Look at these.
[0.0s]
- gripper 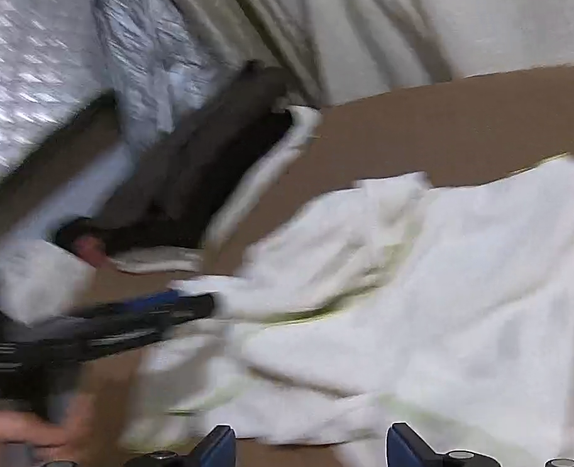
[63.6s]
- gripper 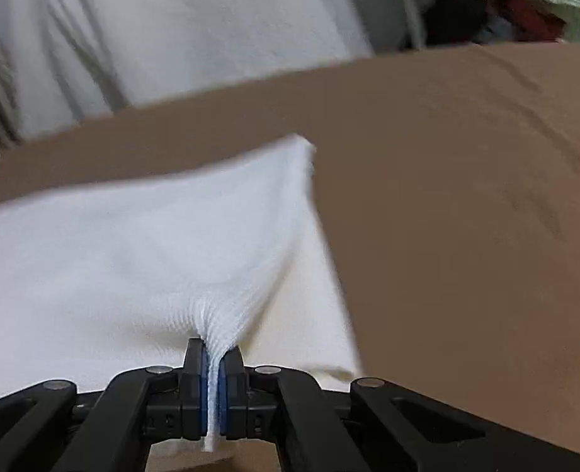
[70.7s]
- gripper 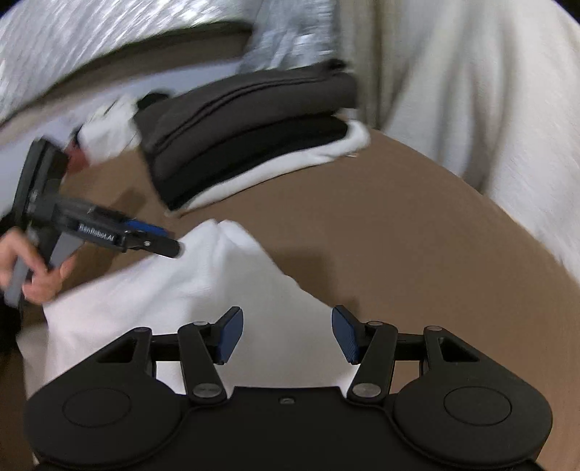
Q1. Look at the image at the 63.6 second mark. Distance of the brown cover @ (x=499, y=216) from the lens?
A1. 32.2 centimeters.

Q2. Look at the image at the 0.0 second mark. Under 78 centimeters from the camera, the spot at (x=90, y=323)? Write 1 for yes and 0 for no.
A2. 1

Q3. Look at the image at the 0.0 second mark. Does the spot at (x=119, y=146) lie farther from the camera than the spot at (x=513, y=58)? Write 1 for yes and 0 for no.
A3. 1

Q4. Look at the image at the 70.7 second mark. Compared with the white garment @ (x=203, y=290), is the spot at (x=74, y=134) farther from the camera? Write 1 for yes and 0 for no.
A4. 1

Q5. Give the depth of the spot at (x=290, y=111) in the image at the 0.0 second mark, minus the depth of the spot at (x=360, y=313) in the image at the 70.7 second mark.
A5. 60.9 centimeters.

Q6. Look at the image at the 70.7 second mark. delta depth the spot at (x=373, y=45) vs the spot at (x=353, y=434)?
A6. 74.3 centimeters.

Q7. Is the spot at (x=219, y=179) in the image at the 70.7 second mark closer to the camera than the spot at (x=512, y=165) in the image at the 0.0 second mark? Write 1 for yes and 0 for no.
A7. 1

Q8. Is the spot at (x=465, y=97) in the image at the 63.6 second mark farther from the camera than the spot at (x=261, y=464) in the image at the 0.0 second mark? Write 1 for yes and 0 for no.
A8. 1

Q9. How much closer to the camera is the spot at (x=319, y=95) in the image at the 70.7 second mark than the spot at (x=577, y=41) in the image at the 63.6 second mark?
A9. 48.2 centimeters.

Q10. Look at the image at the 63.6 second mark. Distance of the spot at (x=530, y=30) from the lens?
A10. 87.0 centimeters.

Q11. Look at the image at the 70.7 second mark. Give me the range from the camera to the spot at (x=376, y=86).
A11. 90.6 centimeters.

